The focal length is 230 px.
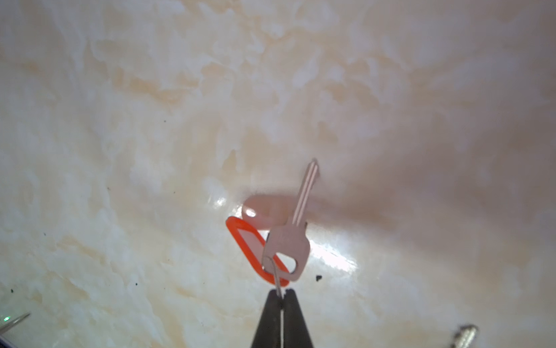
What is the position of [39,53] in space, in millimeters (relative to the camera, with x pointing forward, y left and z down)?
(152, 160, -76)

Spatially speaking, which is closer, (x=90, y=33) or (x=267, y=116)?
(x=267, y=116)

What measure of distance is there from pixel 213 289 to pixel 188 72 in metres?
0.13

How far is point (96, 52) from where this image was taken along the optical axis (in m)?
0.14

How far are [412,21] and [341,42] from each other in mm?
28

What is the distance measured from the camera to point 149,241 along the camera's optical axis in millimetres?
166

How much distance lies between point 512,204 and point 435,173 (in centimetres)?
3.2

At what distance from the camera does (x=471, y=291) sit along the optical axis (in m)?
0.11

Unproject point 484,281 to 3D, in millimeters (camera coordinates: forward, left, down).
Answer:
(104, -97, 47)

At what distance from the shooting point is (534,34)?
0.08m

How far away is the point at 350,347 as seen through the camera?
13.6 centimetres

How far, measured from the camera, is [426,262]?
0.11 m

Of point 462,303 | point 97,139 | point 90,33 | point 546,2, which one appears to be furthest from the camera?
point 97,139

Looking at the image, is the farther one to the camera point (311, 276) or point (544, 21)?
point (311, 276)

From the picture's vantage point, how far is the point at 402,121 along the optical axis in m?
0.10

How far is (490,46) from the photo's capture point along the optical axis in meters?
0.08

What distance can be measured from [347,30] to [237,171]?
8.4cm

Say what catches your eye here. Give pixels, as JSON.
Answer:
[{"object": "red-tagged key", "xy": [289, 247]}]
